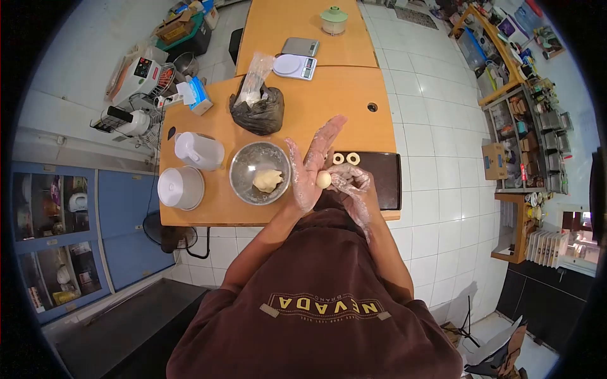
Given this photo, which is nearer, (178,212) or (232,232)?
(178,212)

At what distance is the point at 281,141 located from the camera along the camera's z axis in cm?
80.0

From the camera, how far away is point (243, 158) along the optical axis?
738 mm

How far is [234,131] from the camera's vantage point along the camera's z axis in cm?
79.9

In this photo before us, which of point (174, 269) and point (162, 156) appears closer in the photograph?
point (162, 156)

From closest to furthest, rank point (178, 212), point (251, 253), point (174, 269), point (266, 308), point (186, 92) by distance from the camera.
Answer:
point (266, 308) → point (251, 253) → point (186, 92) → point (178, 212) → point (174, 269)

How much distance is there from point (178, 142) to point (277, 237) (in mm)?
582

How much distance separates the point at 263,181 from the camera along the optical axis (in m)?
0.767

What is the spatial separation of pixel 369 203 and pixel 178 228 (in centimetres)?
161.9

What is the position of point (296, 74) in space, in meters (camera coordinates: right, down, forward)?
(-0.050, -0.553, 0.757)

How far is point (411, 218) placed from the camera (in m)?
1.437

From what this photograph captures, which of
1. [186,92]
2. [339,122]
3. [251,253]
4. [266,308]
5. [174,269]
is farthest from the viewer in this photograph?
[174,269]

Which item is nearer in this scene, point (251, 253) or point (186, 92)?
point (251, 253)

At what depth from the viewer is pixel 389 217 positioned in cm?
76.2

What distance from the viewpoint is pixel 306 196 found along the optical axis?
0.298 m

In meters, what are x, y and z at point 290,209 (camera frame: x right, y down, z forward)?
(-0.029, 0.022, 0.324)

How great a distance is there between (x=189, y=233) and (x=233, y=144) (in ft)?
3.988

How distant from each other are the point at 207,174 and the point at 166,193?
21.7 centimetres

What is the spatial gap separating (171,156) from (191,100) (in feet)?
1.023

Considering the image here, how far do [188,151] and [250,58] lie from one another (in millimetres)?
586

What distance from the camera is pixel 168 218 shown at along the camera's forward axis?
0.808m

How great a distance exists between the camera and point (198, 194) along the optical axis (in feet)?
2.611

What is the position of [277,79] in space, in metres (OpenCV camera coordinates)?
(-0.137, -0.531, 0.762)
